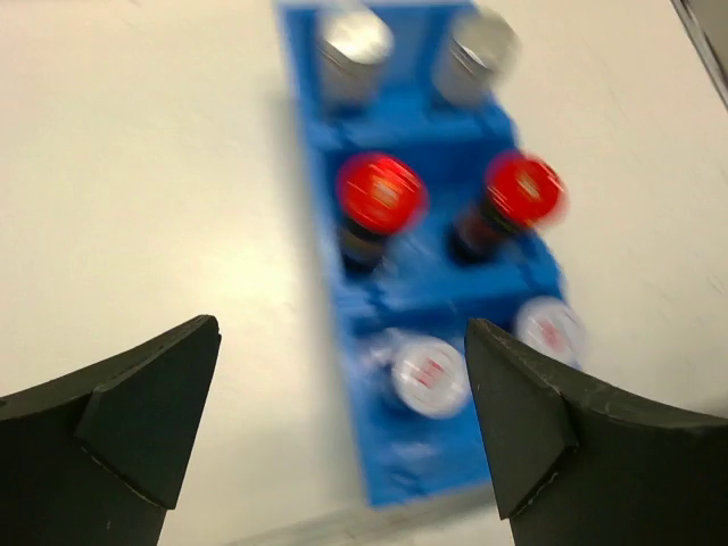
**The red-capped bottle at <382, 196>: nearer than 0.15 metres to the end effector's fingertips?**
no

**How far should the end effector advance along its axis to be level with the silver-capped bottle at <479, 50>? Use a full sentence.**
Measured along the approach axis, the fingertips are short of the silver-capped bottle at <479, 50> by 323 millimetres.

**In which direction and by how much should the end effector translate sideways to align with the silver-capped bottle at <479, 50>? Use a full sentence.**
Relative to the jaws, the side-to-side position of the silver-capped bottle at <479, 50> is 113 millimetres to the right.

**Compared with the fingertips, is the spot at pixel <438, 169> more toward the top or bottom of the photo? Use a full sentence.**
The spot at pixel <438, 169> is nearer the top of the photo than the fingertips.

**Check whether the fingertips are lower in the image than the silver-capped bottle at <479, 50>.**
Yes.

